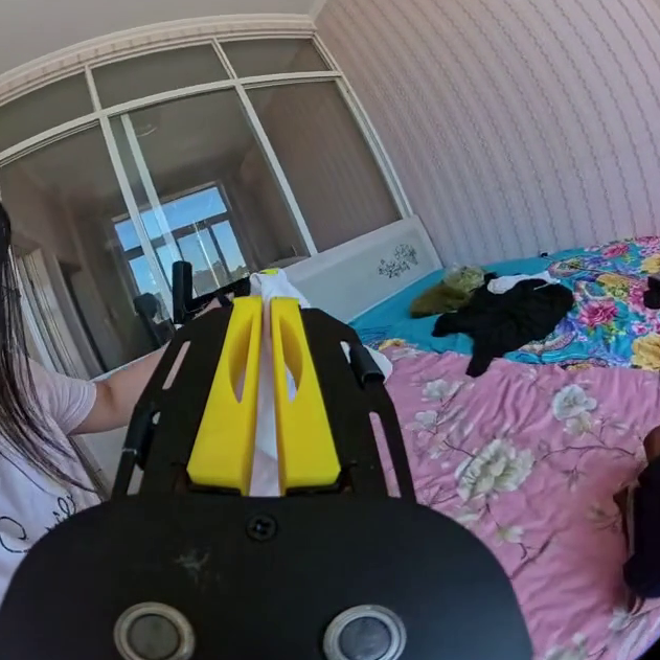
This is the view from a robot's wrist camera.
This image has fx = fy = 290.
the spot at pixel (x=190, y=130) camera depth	62.4 inches
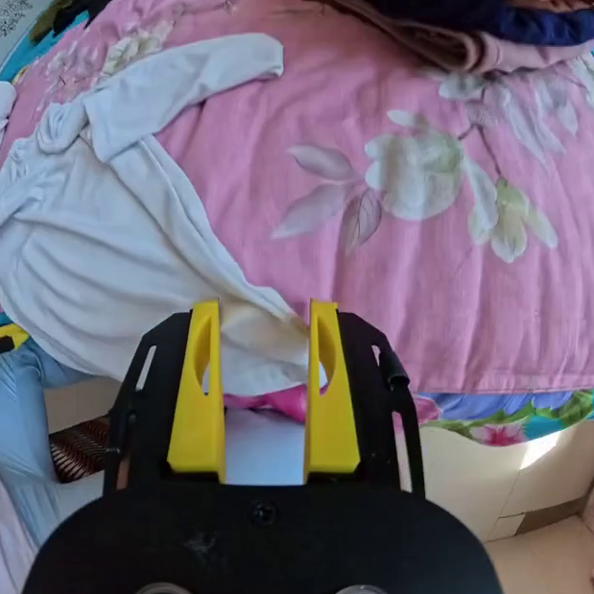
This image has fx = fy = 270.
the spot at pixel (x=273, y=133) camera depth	8.9 inches
